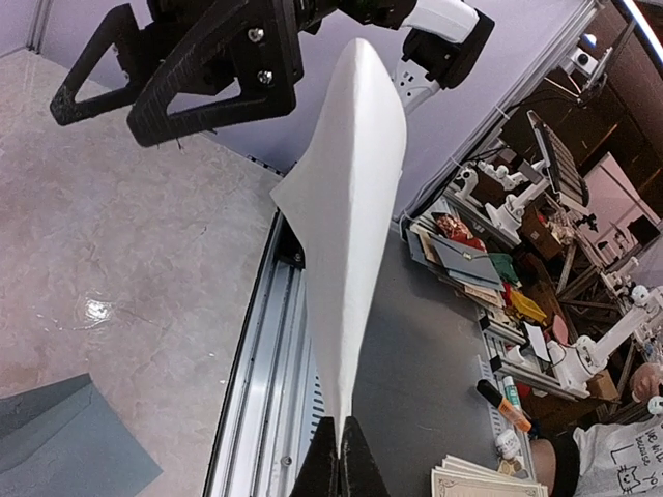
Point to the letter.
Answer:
(350, 207)

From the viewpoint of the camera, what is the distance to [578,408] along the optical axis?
2.107 m

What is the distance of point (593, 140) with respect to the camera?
148.22 inches

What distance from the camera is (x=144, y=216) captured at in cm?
46.7

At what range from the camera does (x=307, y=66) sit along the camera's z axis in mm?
656

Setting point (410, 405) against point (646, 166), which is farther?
point (646, 166)

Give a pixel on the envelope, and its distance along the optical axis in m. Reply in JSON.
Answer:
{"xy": [62, 450], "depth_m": 0.229}

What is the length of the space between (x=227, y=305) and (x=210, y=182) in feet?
0.803

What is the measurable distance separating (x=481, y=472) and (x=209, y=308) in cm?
46.9

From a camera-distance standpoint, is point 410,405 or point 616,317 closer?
point 410,405

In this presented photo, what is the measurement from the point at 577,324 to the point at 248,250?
12.132 ft

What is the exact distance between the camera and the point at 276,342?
0.458m

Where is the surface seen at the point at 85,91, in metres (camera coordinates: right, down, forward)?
(-0.486, -0.310, 0.559)

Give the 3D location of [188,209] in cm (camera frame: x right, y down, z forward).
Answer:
(-21.9, -6.0, 52.5)

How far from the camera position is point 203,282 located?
0.457 metres

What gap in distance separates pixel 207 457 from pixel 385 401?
266mm

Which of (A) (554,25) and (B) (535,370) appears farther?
(B) (535,370)

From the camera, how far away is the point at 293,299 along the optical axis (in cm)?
52.6

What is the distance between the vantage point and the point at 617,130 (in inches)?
138.65
